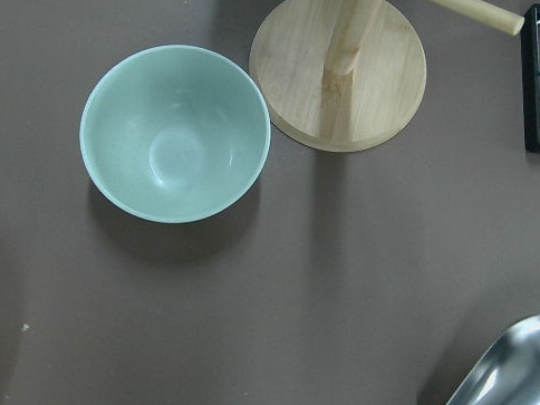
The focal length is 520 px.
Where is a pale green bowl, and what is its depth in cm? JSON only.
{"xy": [176, 117], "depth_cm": 41.2}
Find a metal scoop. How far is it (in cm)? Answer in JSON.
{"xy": [533, 402], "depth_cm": 35.7}
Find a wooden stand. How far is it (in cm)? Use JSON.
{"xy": [337, 59], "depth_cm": 40.8}
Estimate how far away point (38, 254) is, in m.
0.396
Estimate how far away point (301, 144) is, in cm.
42.5
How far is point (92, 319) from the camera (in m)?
0.385
